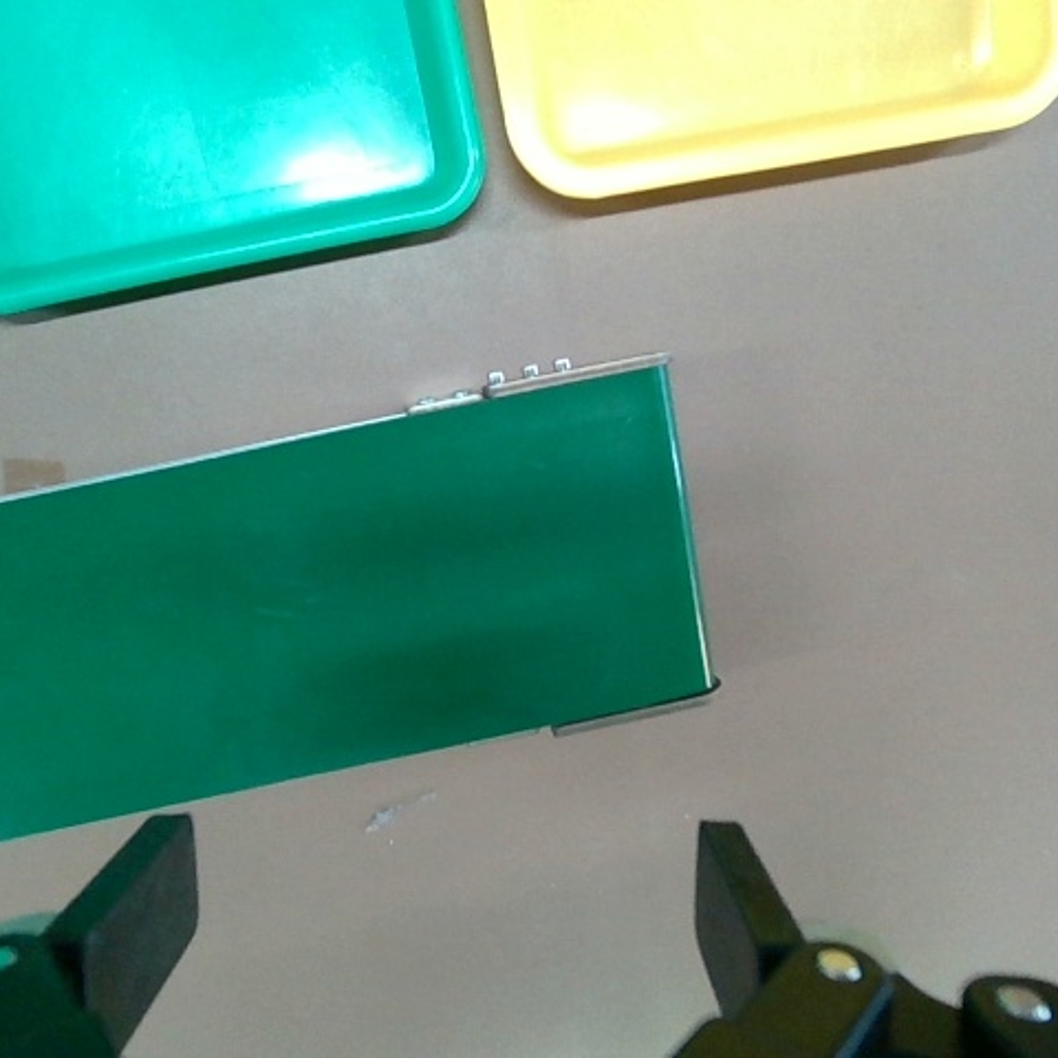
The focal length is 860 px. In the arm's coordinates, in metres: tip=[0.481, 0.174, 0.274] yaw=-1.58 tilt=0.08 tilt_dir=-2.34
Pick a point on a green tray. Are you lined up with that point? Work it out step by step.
Green tray: pixel (87, 148)
Where the gripper would land: (452, 588)
Error right in the picture: about -0.162 m
Error up in the picture: about 0.196 m
Picture right, in the arm's axes = (cos(yaw), sin(yaw)) = (cos(-1.58), sin(-1.58)) = (-0.009, -1.000)
Picture up, in the arm's axes = (-sin(yaw), cos(yaw)) = (1.000, -0.009)
Move = error right * picture right + error up * picture up = -0.162 * (-0.009, -1.000) + 0.196 * (1.000, -0.009) = (0.197, 0.160) m
Target = tip + move = (0.481, 0.174) + (0.197, 0.160) = (0.678, 0.334) m
Length of the move = sqrt(0.197^2 + 0.160^2) = 0.254 m
Lined up (within 0.02 m)? 0.254 >= 0.02, so no
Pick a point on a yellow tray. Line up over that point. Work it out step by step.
Yellow tray: pixel (629, 93)
Where the gripper would land: (452, 588)
Error right in the picture: about 0.088 m
Error up in the picture: about 0.221 m
Picture right, in the arm's axes = (cos(yaw), sin(yaw)) = (cos(-1.58), sin(-1.58)) = (-0.009, -1.000)
Picture up, in the arm's axes = (-sin(yaw), cos(yaw)) = (1.000, -0.009)
Move = error right * picture right + error up * picture up = 0.088 * (-0.009, -1.000) + 0.221 * (1.000, -0.009) = (0.220, -0.090) m
Target = tip + move = (0.481, 0.174) + (0.220, -0.090) = (0.701, 0.084) m
Length of the move = sqrt(0.220^2 + (-0.090)^2) = 0.238 m
Already lined up (within 0.02 m)? 0.238 >= 0.02, so no
